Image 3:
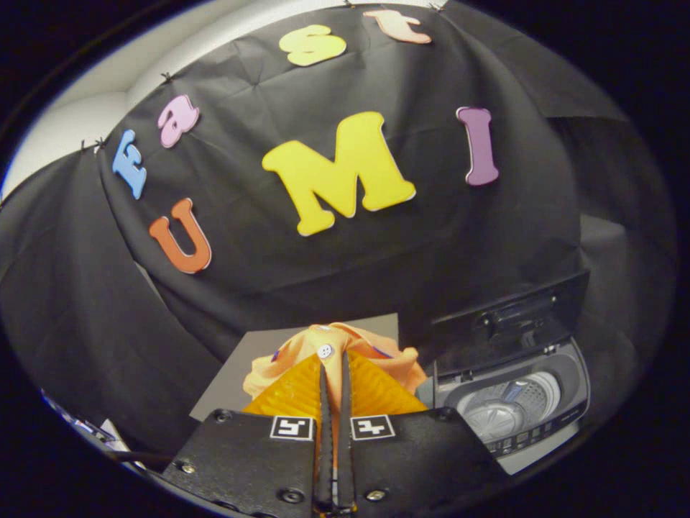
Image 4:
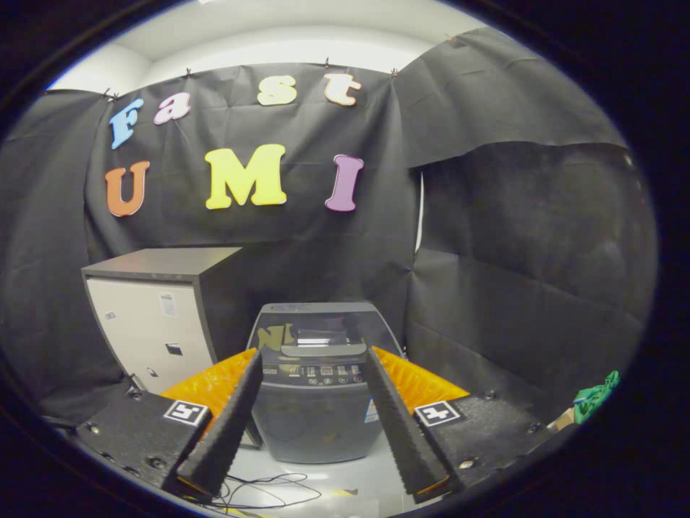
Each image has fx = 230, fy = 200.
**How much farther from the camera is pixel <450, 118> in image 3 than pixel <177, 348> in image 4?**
10.1 centimeters.

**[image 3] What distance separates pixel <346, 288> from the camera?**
76.8 centimeters.

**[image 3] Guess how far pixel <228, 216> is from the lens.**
68.0 centimeters.

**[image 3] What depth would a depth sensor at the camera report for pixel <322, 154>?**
57.4 centimeters.

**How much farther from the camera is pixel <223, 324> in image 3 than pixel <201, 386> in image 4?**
84.4 centimeters.

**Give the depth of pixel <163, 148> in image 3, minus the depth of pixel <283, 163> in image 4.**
-31.9 centimeters.

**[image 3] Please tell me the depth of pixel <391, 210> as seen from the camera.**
64.5 centimeters.

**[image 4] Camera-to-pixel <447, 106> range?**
66.2 centimeters.

